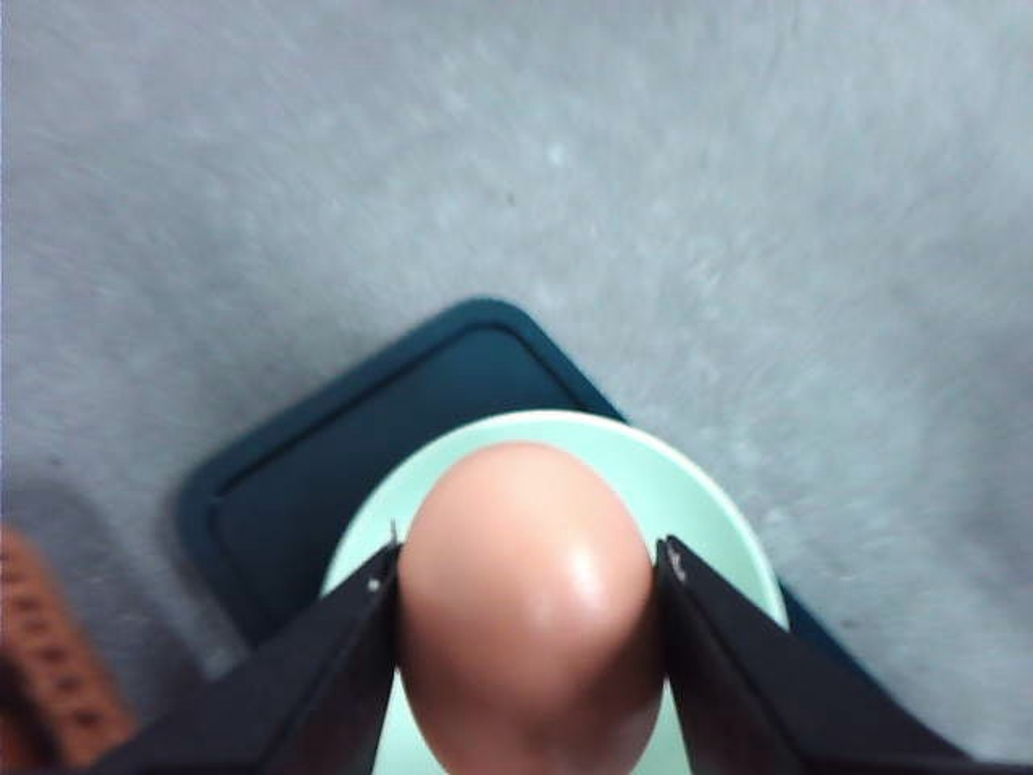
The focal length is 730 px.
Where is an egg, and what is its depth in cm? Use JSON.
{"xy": [533, 666], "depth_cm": 9.5}
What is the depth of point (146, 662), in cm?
25.4
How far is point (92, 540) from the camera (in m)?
0.272
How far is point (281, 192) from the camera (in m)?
0.356
